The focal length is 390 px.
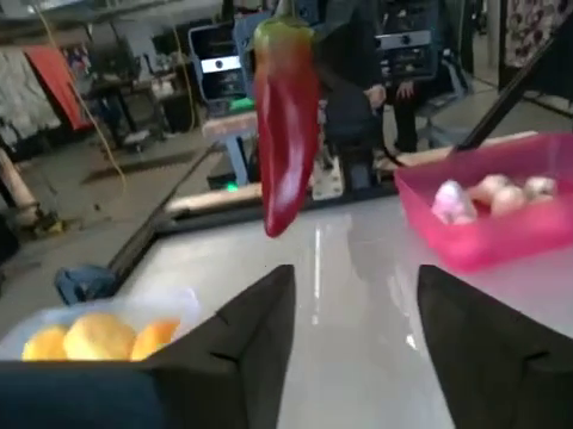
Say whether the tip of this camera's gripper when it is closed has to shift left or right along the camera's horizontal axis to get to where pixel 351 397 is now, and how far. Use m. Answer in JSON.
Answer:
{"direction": "right", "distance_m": 0.031}

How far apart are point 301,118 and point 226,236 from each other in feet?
1.470

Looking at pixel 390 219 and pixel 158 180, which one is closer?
pixel 390 219

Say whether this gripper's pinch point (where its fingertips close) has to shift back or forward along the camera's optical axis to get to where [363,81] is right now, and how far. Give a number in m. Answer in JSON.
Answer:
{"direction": "forward", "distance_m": 0.173}

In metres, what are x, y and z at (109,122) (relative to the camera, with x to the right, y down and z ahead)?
(-2.089, -1.100, 4.820)

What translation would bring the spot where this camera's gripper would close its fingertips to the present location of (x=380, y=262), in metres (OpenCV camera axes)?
(0.092, 0.038, 0.349)

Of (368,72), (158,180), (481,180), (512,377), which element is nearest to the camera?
(512,377)

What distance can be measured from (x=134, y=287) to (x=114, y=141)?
15.823 feet

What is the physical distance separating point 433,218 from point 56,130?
484.9 centimetres

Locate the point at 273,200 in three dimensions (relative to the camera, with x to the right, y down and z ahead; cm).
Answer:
(-0.6, -0.7, 20.5)

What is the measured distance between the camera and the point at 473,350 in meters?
0.071

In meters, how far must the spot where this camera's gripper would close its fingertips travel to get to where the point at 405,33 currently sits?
0.238

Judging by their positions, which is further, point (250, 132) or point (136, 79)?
point (136, 79)

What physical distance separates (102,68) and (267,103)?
515.4 centimetres

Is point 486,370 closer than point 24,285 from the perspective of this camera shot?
Yes

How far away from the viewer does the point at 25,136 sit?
13.463ft

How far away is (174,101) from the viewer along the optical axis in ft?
16.065

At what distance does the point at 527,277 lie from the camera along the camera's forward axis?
36.9 centimetres

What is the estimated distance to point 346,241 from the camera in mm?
522

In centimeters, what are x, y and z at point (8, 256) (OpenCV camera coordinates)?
(-214.8, 33.1, 321.9)

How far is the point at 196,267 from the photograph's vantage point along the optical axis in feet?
1.851

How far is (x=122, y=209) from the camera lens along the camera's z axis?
141.46 inches

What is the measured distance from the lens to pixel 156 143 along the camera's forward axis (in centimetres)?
523.9

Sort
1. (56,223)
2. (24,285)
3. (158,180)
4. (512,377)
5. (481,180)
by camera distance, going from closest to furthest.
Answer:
(512,377) < (481,180) < (24,285) < (56,223) < (158,180)

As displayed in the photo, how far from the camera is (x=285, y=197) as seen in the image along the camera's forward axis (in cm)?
20.3

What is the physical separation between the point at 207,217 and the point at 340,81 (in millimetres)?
464

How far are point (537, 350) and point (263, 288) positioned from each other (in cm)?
5.5
